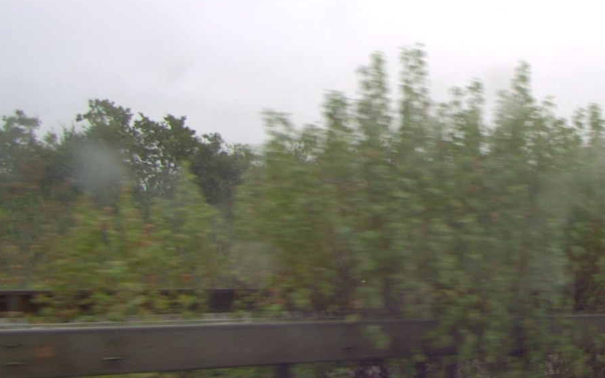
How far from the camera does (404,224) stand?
111 inches

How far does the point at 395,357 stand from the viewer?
2841 millimetres

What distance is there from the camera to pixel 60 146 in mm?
28192

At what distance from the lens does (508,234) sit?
3.10 meters

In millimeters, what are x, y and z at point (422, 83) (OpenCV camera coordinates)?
(583, -487, 3218)

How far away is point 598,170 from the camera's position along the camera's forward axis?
3.35m

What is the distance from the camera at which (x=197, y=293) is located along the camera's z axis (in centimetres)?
483

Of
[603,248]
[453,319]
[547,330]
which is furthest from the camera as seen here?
[603,248]

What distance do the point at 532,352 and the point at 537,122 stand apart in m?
1.17

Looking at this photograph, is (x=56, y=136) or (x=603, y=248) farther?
(x=56, y=136)

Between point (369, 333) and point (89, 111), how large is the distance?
1104 inches

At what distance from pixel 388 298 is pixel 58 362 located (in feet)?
4.35

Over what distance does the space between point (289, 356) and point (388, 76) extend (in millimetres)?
1375

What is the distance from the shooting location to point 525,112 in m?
3.24

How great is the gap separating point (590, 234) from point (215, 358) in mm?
2113

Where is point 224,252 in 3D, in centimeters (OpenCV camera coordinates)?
(-58, 47, 521)

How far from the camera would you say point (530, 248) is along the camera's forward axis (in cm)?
298

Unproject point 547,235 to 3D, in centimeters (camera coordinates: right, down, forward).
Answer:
(117, 20, 305)

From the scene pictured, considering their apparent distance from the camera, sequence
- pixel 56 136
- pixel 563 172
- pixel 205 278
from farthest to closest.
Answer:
pixel 56 136, pixel 205 278, pixel 563 172

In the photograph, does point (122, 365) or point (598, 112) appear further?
point (598, 112)

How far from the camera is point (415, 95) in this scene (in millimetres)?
3209

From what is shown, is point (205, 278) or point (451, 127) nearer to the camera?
point (451, 127)

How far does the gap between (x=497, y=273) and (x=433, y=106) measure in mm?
864
